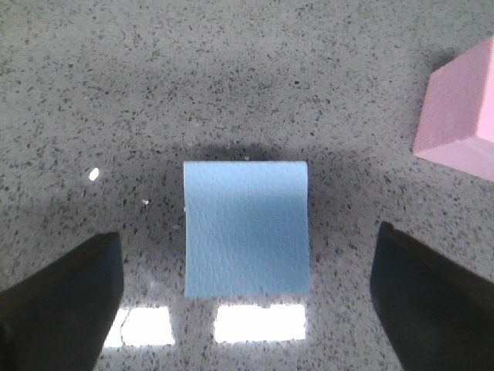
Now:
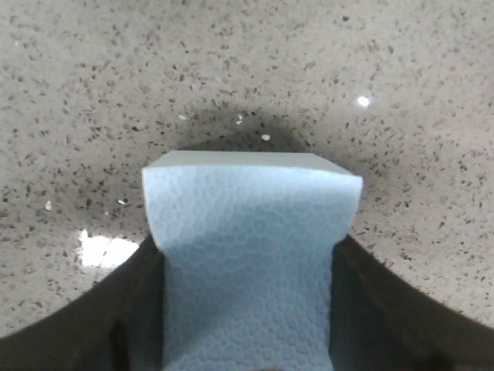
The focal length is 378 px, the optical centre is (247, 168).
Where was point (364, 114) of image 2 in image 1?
[313, 143]
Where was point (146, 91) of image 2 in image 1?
[166, 127]
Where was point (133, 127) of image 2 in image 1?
[157, 151]
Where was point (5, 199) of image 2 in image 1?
[68, 198]
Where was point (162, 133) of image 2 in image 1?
[176, 154]
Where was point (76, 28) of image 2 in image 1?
[124, 89]
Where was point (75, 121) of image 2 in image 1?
[119, 147]
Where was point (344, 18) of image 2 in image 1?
[297, 82]
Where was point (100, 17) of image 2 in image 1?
[140, 82]
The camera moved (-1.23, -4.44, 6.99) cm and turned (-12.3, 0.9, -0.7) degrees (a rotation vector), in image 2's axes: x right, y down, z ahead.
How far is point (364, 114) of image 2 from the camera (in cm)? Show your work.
Same point in image 1: (313, 143)
Lens distortion: small
Corrected for the turn = (313, 143) rotated by (12.3, -0.9, 0.7) degrees = (310, 60)
Disparity in x = 310 − 364 = -54 px
Pixels from centre = 310 − 247 = 63 px
Depth = (focal length × move right − pixels from centre × move ahead) / disparity = (378 × (-1.23) − 63 × 6.99) / (-54) = (-464.94 − 440.37) / (-54) = -905.31 / (-54) = 16.8 cm
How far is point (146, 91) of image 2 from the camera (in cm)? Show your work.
Same point in image 1: (166, 127)
Lens distortion: small
Corrected for the turn = (166, 127) rotated by (12.3, -0.9, 0.7) degrees = (157, 40)
Disparity in y = 40 − 91 = -51 px
Pixels from centre = 40 − 168 = -128 px
Depth = (focal length × move down − pixels from centre × move ahead) / disparity = (378 × (-4.44) − (-128) × 6.99) / (-51) = (-1678.32 − (-894.72)) / (-51) = -783.6 / (-51) = 15.4 cm
